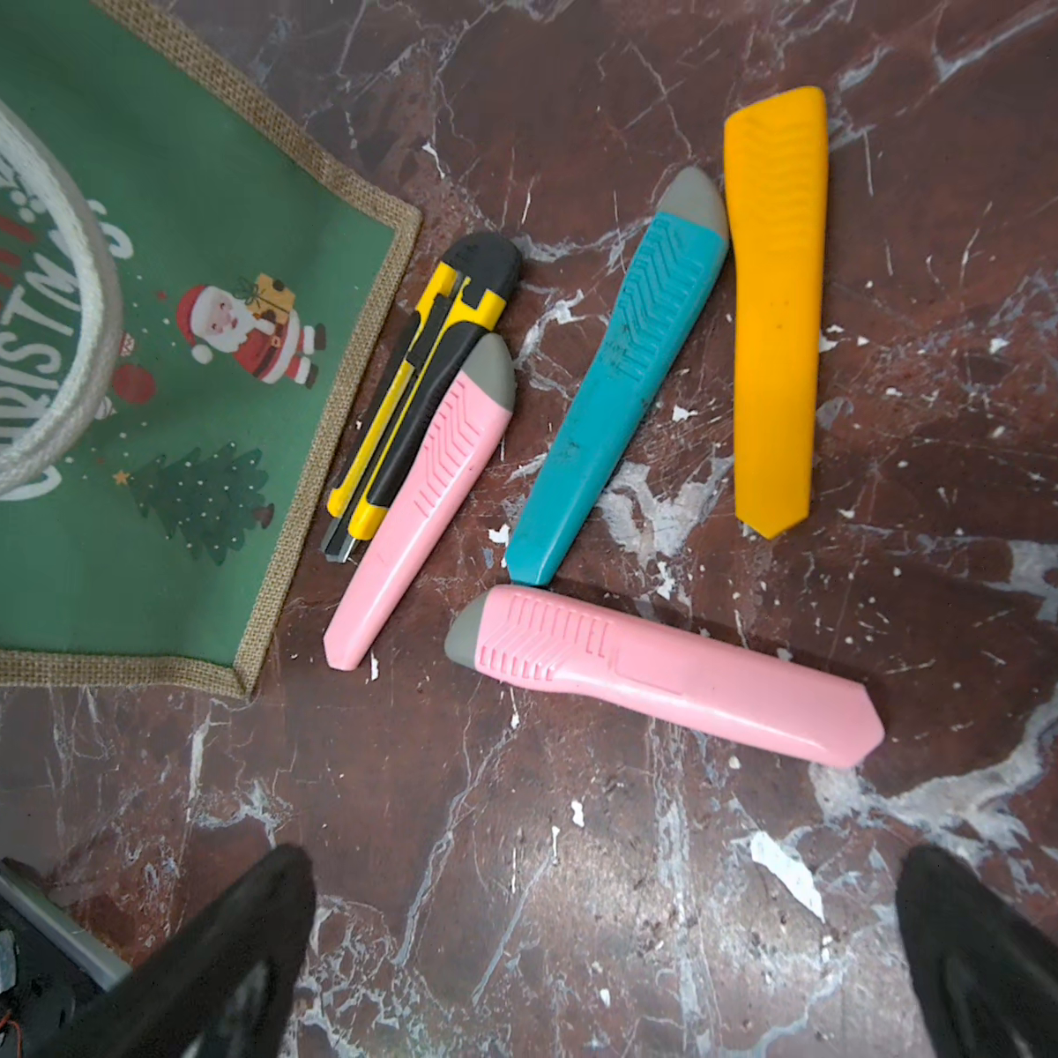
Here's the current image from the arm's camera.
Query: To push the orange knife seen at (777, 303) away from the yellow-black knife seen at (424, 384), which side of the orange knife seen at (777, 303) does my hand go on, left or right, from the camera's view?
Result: Left.
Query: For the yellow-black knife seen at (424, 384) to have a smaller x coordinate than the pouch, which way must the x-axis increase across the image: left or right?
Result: Left.
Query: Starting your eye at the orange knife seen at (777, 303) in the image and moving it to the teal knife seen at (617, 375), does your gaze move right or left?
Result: Left.
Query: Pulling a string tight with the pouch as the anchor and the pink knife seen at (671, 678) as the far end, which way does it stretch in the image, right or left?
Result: Right.
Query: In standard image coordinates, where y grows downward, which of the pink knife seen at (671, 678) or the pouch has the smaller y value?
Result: The pouch.
